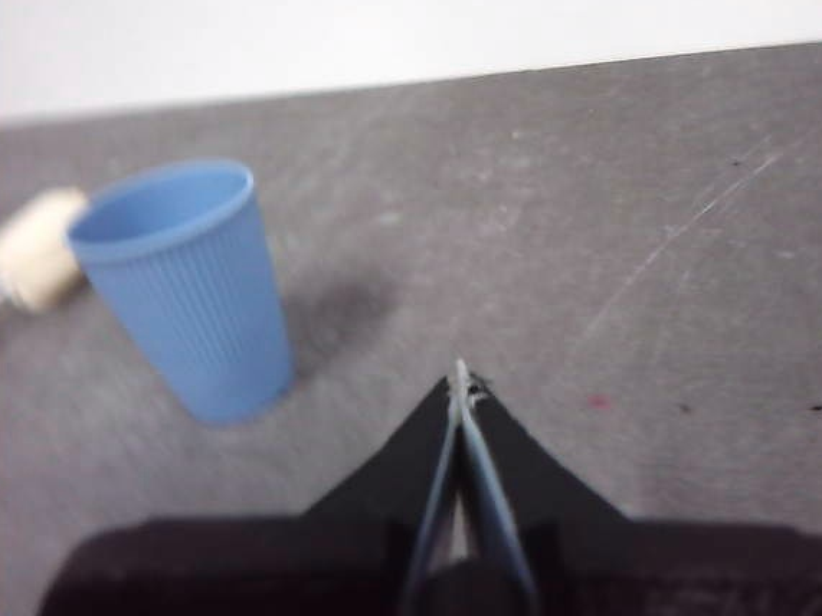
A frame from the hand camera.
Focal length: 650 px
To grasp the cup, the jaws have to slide left.
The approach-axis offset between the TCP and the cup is 13.6 cm.
